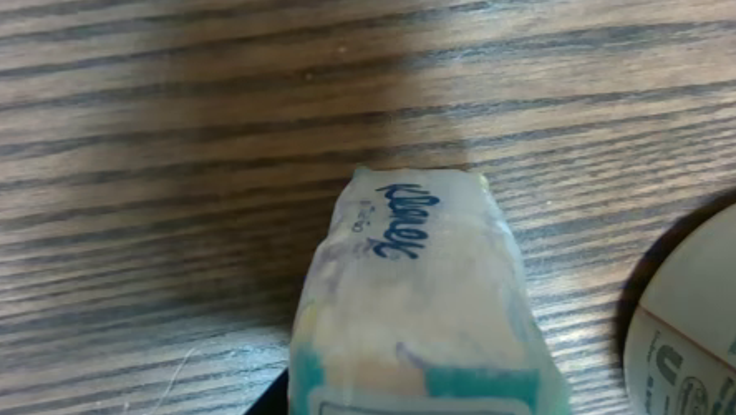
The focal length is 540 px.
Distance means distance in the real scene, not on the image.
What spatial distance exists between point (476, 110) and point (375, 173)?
0.02m

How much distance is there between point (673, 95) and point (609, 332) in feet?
0.16

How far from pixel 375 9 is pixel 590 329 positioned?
77mm

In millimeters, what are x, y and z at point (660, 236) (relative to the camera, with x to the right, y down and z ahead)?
(58, 6, 103)

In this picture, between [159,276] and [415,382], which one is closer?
[415,382]

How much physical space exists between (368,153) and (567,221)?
0.04m

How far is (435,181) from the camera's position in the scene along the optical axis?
0.292ft

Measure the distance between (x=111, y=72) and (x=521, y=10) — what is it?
0.07 meters

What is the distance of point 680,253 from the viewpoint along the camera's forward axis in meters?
0.10

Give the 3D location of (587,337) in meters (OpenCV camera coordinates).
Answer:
(0.046, 0.027, 0.110)

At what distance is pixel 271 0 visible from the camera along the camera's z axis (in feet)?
0.27

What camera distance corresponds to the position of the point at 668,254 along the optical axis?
0.344 feet

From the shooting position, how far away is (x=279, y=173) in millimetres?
92

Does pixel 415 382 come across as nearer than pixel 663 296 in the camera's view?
Yes

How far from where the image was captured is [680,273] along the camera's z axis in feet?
0.33

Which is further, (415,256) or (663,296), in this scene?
(663,296)

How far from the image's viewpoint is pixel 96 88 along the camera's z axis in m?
0.08

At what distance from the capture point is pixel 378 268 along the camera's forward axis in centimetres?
6.7

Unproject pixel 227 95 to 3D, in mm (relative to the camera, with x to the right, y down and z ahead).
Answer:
(-22, -18, 86)

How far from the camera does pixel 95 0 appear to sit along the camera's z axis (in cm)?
8.0

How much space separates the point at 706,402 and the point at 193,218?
9.2cm
